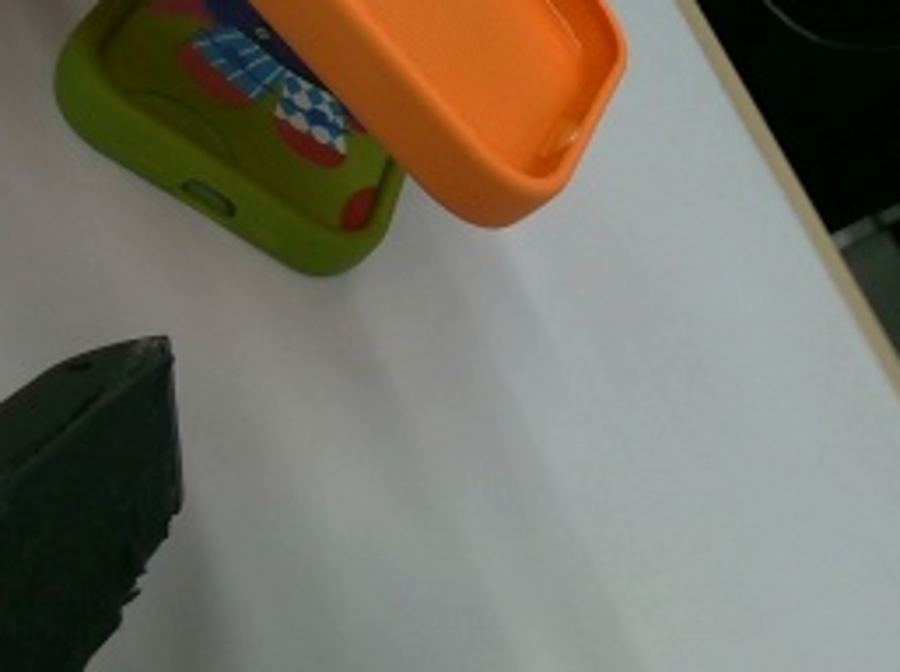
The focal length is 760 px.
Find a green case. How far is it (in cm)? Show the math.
Pixel: (246, 110)
Endpoints: (101, 1), (349, 269)
Apparent size = √((349 − 101)² + (269 − 1)²) = 365 px
Real size ≈ 7.3 cm
Distance = focal length × real size ÷ apparent size = 760 × 7.3 ÷ 365 = 15.2 cm
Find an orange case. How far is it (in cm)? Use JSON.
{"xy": [407, 19], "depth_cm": 12.3}
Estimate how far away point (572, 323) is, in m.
0.23
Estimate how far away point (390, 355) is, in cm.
17.9
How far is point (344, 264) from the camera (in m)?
0.17
